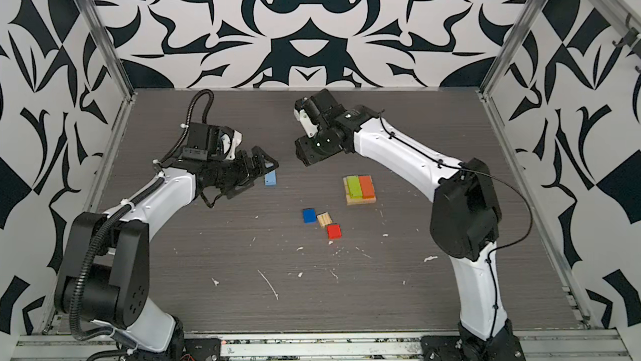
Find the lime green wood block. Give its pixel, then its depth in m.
(353, 181), 0.992 m
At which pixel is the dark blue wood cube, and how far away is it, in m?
(309, 216), 0.943 m
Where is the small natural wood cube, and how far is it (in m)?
(325, 219), 0.935 m
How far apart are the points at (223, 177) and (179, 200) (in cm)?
16.5
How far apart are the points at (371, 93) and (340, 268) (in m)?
0.605
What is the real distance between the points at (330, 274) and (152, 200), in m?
0.486
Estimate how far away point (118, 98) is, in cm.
126.3
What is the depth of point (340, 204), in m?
0.976
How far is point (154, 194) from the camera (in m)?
0.561
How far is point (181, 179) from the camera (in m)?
0.627
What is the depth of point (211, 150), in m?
0.755
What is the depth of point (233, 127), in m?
0.881
